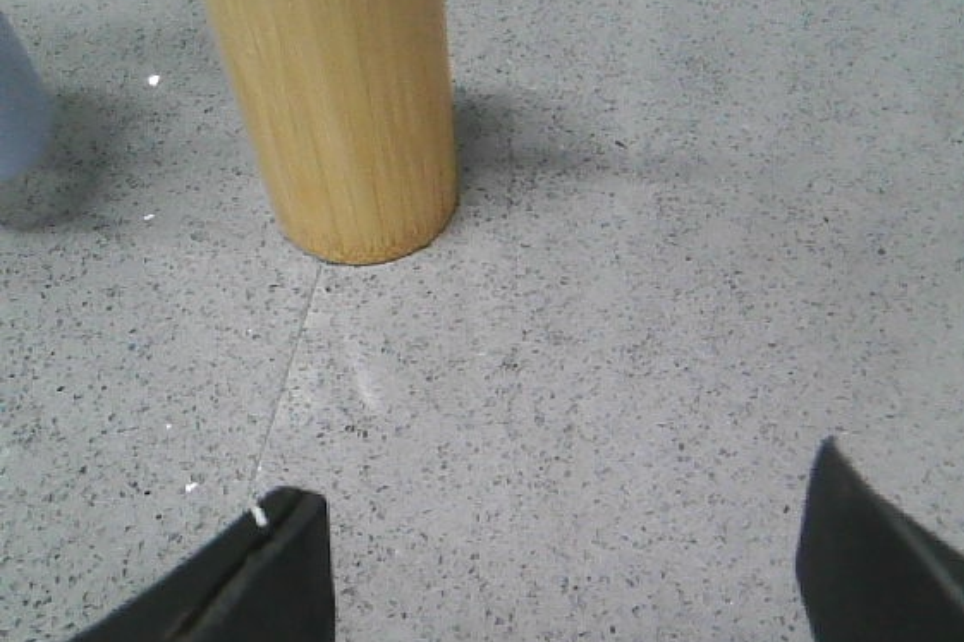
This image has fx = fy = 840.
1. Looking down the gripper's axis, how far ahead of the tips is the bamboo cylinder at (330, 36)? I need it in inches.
7.1 inches
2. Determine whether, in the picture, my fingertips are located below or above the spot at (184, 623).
above
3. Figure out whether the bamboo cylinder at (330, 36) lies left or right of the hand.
left
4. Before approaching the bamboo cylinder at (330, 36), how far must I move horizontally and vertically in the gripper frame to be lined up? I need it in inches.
left by 2.8 inches, up by 2.3 inches
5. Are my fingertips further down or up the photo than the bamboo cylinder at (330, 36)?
down
